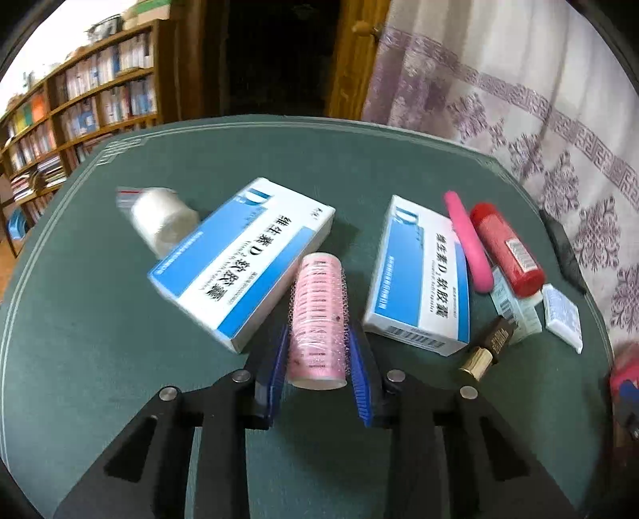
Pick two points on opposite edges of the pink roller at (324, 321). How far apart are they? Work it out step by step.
Actual size ≈ 2.6 cm
Edge pixels: (291, 321), (345, 321)
Size in the image = 345 − 291 = 54 px
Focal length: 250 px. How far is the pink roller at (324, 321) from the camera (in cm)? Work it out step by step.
Distance from the camera = focal length × actual size / size in the image = 250 × 2.6 / 54 = 12.0 cm
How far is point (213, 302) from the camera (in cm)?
11.1
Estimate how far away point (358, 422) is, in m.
0.106
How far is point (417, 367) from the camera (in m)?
0.128
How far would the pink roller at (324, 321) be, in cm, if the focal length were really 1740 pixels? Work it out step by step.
Distance from the camera = focal length × actual size / size in the image = 1740 × 2.6 / 54 = 83.8 cm
